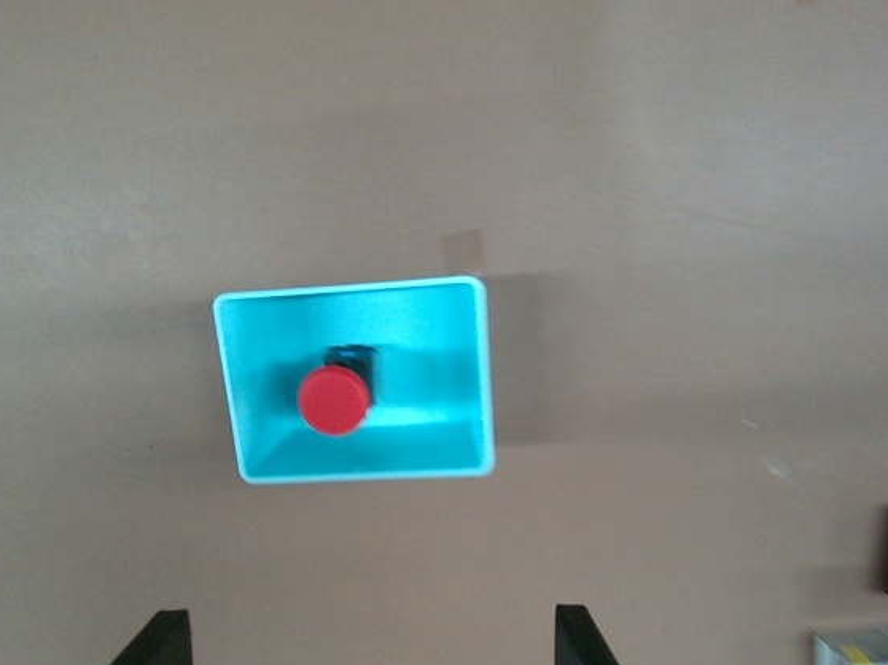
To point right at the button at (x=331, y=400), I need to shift 3 cm to the left and 4 cm up.
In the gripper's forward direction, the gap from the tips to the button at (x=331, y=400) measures 17 cm.
